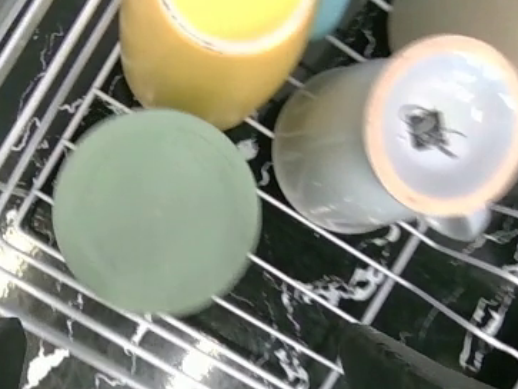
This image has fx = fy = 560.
Query: Compared with the pale mug, which side edge of the frame is the green cup seen at 156,210 farther from, left or right?
Result: right
Query: If the pale mug got shoved away from the green cup seen at 156,210, would it move to the right from the camera's view?
Result: yes
